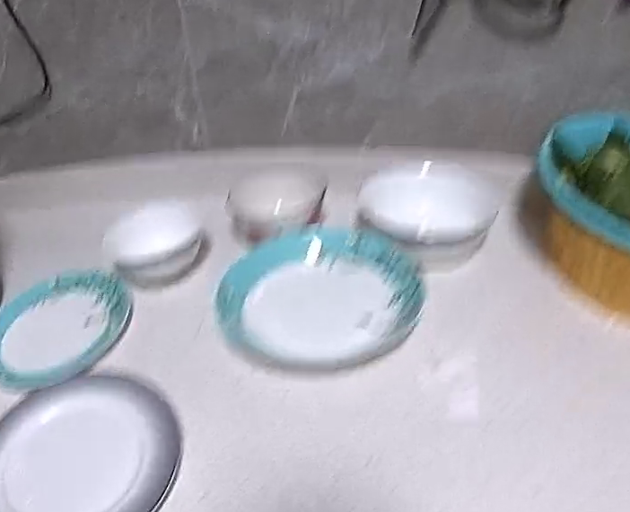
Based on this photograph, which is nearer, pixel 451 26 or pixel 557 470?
pixel 557 470

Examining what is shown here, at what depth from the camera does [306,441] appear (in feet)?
1.766

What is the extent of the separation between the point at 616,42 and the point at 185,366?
0.776 metres

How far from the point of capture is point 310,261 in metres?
0.772

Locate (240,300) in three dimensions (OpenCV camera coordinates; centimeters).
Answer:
(-9.6, 5.6, 70.3)

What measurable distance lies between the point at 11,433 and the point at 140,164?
0.557 metres

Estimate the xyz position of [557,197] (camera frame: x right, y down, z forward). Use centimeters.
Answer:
(30.2, -8.6, 64.8)

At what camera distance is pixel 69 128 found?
951mm

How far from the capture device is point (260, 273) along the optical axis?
74.3 cm

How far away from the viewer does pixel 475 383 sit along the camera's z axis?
1.936 ft

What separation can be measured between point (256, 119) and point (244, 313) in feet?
1.206

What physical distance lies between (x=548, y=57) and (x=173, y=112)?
60.9 cm

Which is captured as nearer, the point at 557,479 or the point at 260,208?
the point at 557,479

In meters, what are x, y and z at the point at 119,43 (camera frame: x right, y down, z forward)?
(-0.315, -0.373, 0.844)

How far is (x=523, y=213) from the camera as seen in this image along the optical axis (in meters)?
0.876

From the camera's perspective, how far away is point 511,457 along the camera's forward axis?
1.663 feet

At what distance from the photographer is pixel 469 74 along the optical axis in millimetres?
797

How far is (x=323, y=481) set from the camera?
1.637ft

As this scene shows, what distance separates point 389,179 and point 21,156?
2.360 feet

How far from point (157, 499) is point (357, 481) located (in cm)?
19.6

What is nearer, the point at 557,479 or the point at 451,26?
the point at 557,479
